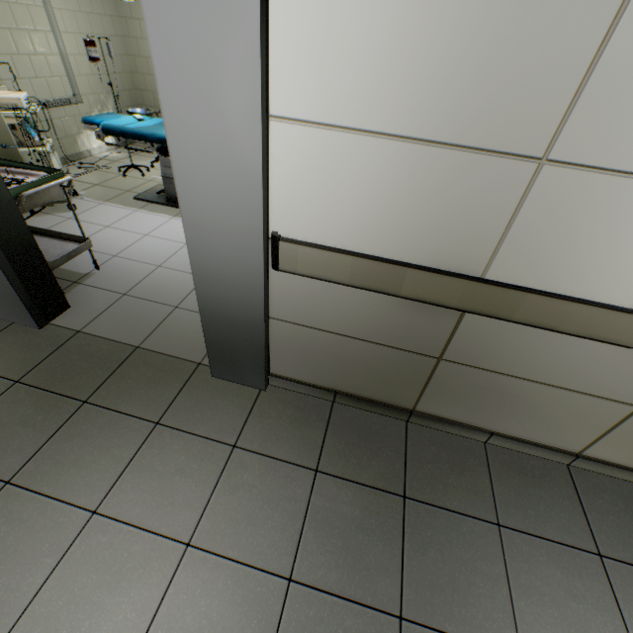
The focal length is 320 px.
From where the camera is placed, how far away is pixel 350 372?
196 cm

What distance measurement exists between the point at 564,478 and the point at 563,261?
4.78ft

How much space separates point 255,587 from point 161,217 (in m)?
3.93

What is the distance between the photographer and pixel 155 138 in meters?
3.58

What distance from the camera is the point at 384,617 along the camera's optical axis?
136 cm

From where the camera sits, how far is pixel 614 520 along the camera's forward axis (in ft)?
5.75

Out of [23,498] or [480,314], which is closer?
[480,314]

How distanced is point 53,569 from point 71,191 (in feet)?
13.7

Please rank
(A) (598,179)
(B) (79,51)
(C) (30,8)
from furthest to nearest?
(B) (79,51)
(C) (30,8)
(A) (598,179)

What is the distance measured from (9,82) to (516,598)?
7.03 meters

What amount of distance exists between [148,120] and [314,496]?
15.3ft

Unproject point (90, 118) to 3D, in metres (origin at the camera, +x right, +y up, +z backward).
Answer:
(-2.73, 2.39, -3.82)

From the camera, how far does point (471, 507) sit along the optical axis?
173cm

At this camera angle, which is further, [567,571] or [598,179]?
[567,571]

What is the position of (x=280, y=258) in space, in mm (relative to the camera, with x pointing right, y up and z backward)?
(-172, 276, -1509)

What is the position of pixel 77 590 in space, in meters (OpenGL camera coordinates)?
(-1.01, -1.16, -1.33)

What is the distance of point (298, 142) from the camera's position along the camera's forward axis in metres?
1.22

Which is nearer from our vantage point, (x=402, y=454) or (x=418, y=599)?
(x=418, y=599)

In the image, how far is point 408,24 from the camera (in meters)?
0.94

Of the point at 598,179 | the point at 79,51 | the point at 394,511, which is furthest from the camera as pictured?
the point at 79,51

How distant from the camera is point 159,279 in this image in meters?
3.01

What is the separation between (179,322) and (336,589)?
2.06 m

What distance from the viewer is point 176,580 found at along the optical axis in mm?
1391
